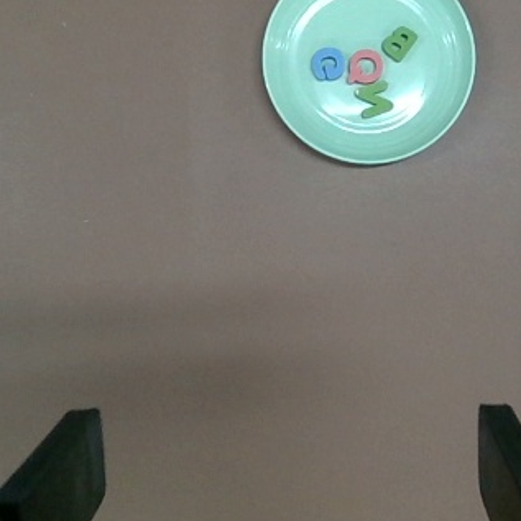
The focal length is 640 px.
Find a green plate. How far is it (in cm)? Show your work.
Location: (367, 41)
Edge pixels: (263, 58), (474, 58)
Size in pixels = 474 - 263 = 211 px
Physical size ≈ 19.7 cm
Depth = focal length * physical size / size in pixels = 640 * 19.7 / 211 = 59.8 cm
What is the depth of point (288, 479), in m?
0.60
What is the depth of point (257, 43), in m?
0.61
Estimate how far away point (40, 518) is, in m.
0.12
